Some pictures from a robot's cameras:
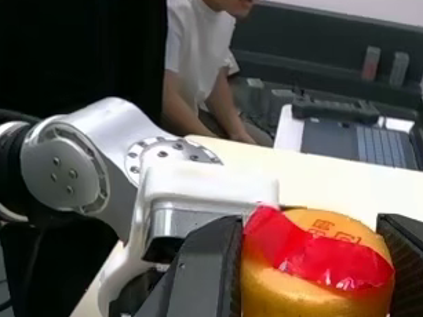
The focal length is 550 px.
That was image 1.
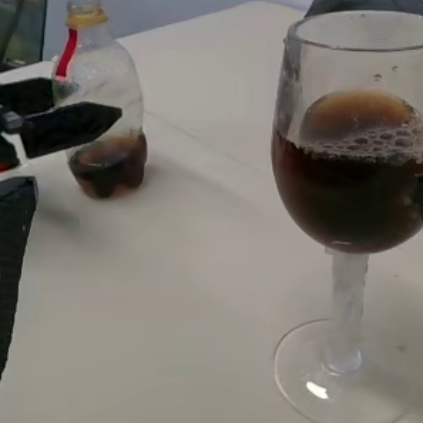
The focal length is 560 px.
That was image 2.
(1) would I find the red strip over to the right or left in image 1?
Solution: right
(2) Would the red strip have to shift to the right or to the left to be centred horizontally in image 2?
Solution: right
